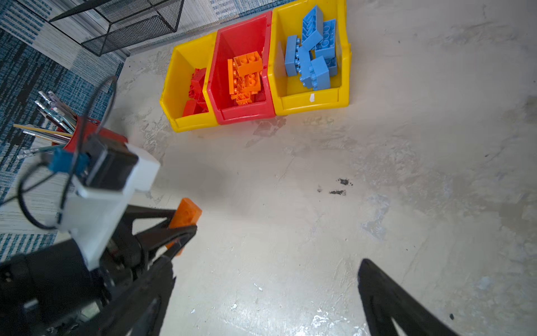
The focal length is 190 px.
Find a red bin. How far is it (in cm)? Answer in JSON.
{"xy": [245, 37], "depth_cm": 39.7}
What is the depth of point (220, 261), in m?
0.331
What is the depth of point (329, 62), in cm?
33.1
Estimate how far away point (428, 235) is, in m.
0.240
